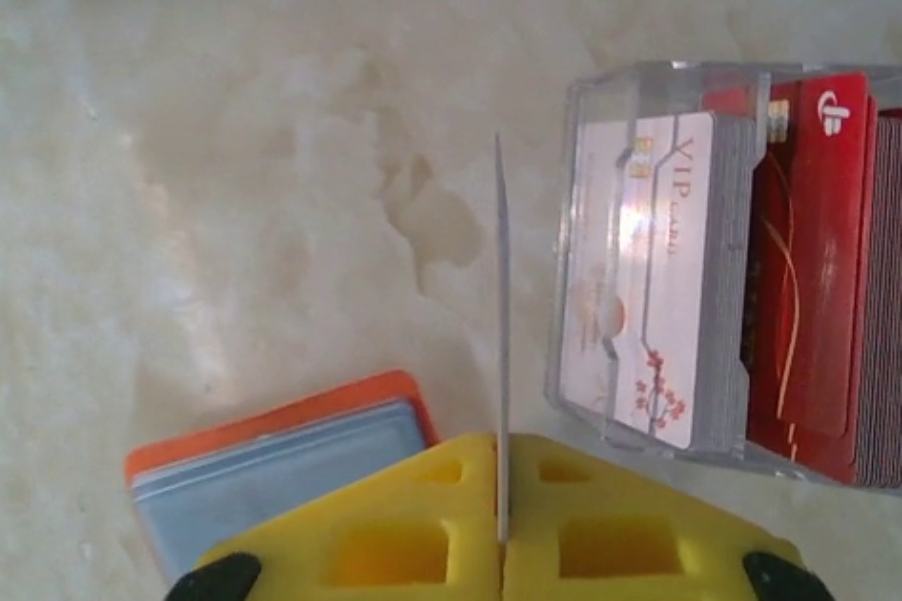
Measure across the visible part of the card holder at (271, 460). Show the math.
Actual size ≈ 9.9 cm
Edges: (139, 524), (412, 379)
Size in the image = √((412 - 139)² + (524 - 379)²) = 309 px
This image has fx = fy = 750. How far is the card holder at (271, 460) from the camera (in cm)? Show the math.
Distance from the camera = focal length × actual size / size in the image = 750 × 9.9 / 309 = 24.0 cm
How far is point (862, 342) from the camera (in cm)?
16.9
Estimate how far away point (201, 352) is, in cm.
25.8
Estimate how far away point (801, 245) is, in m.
0.185
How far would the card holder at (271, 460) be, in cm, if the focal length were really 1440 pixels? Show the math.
Distance from the camera = focal length × actual size / size in the image = 1440 × 9.9 / 309 = 46.1 cm
